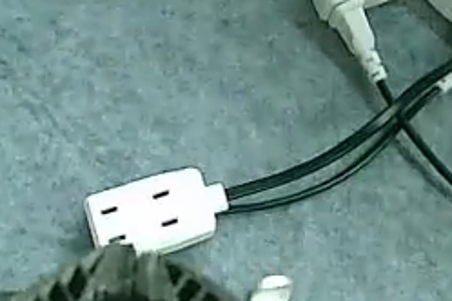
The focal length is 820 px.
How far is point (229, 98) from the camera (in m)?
0.377
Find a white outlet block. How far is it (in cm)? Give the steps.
Position in the image: (151, 209)
Edge pixels: (90, 233), (225, 196)
Span in the image = sqrt((225 - 90)^2 + (233 - 196)^2) = 140 px
Real span ≈ 5.6 cm
Distance from the camera = focal length * real span / span in the image = 820 * 5.6 / 140 = 32.8 cm
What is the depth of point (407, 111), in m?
0.372
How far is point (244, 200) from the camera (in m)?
0.361
